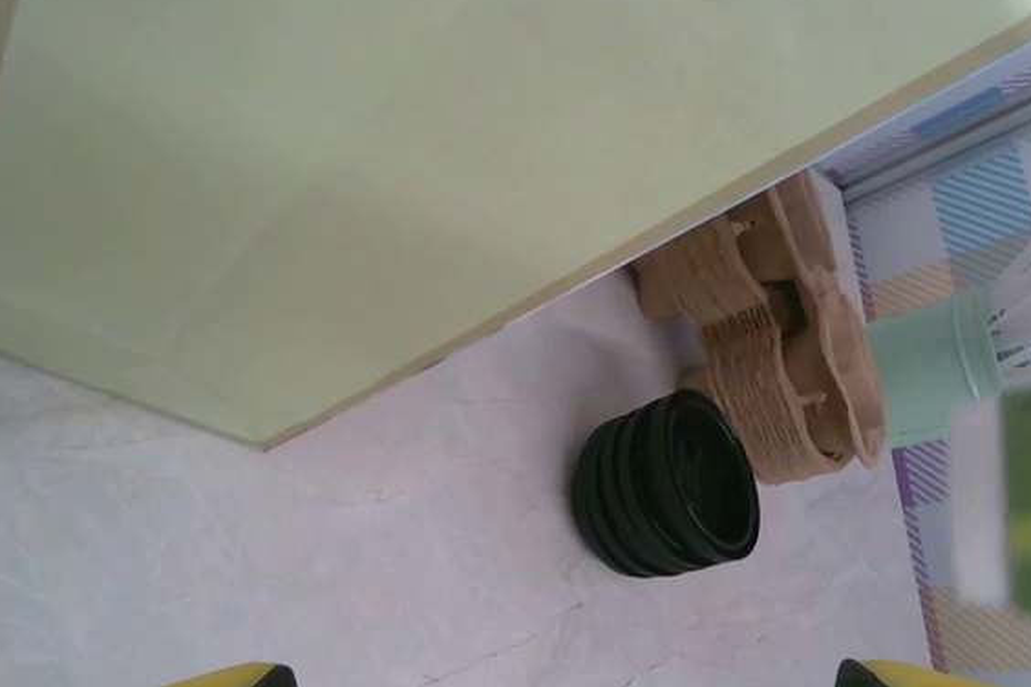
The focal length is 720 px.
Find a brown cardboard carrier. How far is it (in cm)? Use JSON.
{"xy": [792, 375], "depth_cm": 41.4}
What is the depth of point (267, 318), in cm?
18.6
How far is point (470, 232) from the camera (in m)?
0.148
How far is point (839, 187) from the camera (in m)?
0.849
